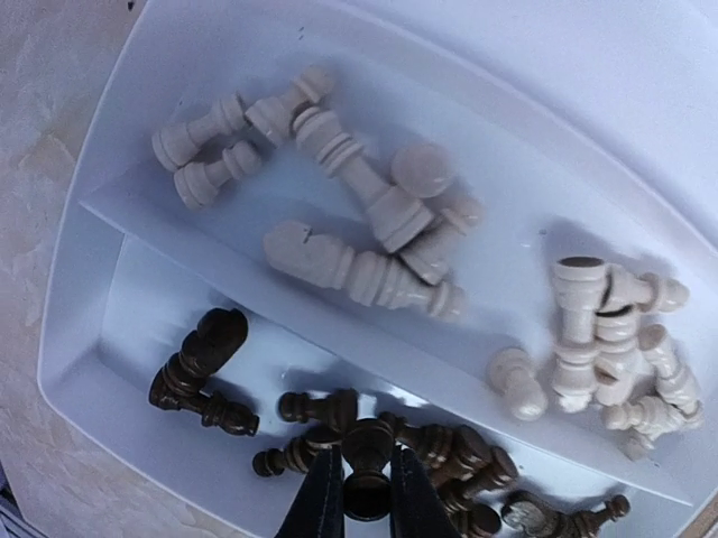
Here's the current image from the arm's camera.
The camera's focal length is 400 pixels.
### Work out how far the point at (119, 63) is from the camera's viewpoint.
Somewhere near 8.6 centimetres.

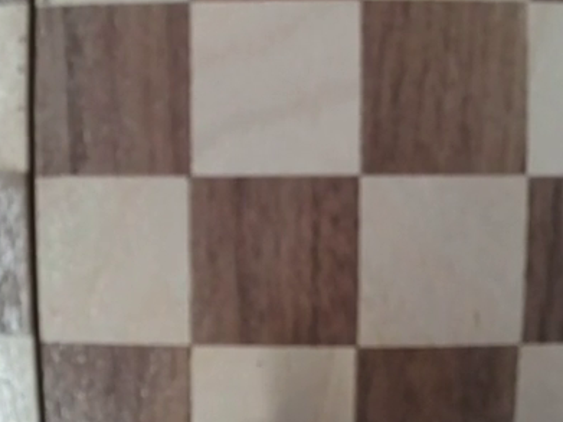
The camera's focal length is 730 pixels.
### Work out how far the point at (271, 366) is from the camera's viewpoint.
Somewhere near 13.2 centimetres.

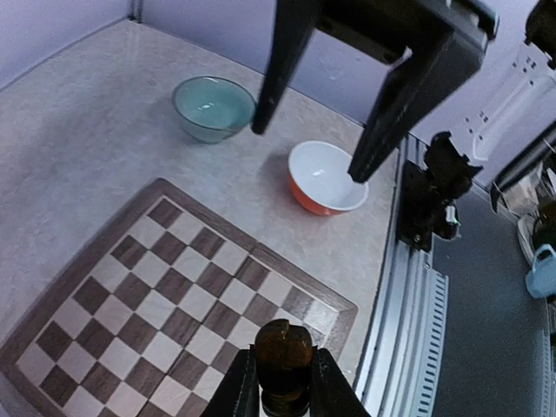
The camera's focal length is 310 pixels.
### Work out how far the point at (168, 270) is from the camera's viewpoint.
Somewhere near 29.5 centimetres.

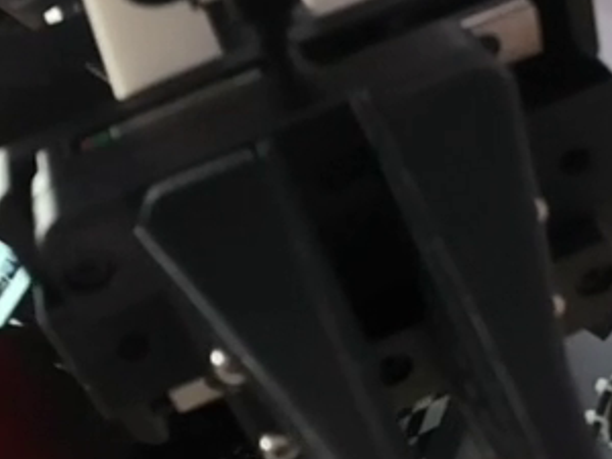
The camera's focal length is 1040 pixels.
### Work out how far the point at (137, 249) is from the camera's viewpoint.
Somewhere near 14.9 centimetres.

